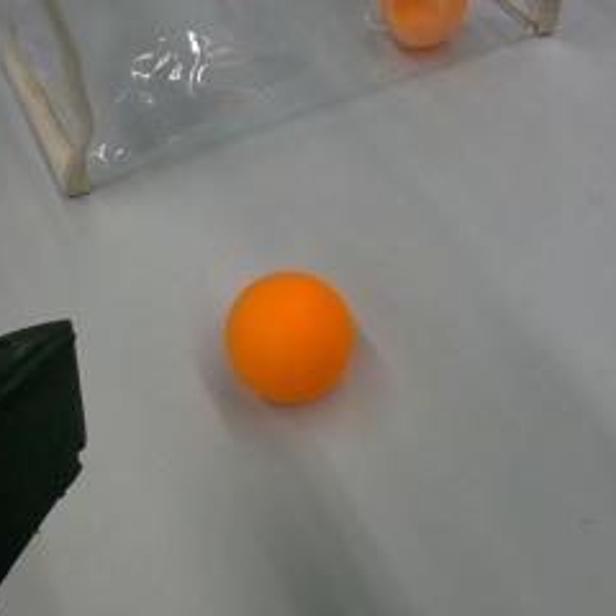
Q: In this image, is the orange ball located at [288, 340] narrower than 2 cm?
Options: Yes | No
A: No
